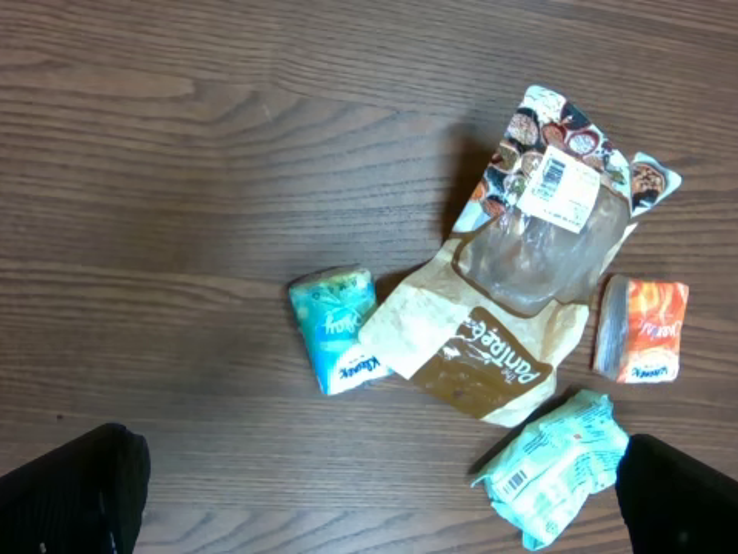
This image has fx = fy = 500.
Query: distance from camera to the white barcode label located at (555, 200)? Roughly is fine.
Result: 30 centimetres, roughly.
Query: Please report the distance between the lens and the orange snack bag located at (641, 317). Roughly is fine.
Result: Roughly 35 centimetres from the viewpoint.
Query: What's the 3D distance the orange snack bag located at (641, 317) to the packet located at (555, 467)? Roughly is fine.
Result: Close to 12 centimetres.
